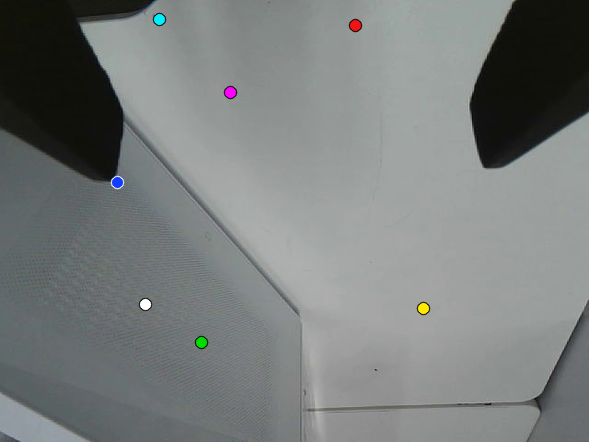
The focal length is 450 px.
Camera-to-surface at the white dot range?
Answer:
The z-distance from the camera to the surface at the white dot is 32.6 cm.
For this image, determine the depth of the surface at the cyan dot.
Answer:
From the look of it, the surface at the cyan dot is 34.0 cm from the camera.
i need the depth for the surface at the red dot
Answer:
The surface at the red dot has a depth from the camera of 34.1 cm.
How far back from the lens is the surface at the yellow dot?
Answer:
From the viewpoint of this photo, the surface at the yellow dot is 54.8 cm away.
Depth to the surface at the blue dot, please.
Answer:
The scene depth at the surface at the blue dot is 34.9 cm.
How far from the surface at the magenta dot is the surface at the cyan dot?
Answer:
The distance separating the surface at the cyan dot and the surface at the magenta dot is roughly 7.2 cm.
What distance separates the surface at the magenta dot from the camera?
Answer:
The z-distance from the camera to the surface at the magenta dot is 37.5 cm.
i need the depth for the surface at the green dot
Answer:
Measured from the camera, the surface at the green dot is 36.4 cm away.
